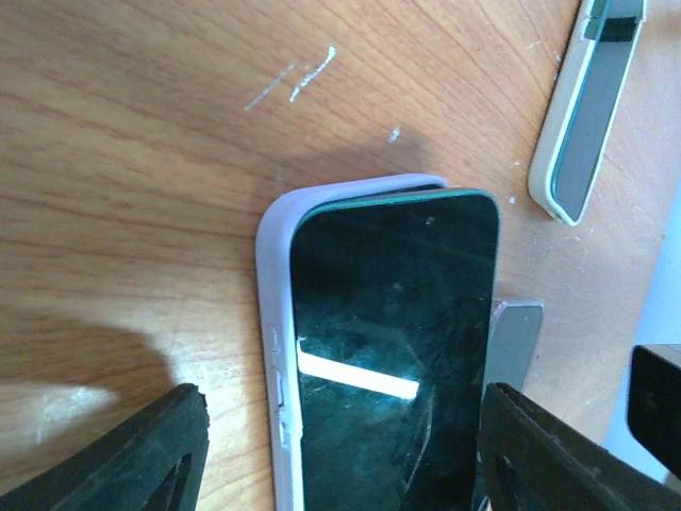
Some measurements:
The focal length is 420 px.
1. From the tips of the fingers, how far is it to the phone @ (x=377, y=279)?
My estimate: 3.4cm.
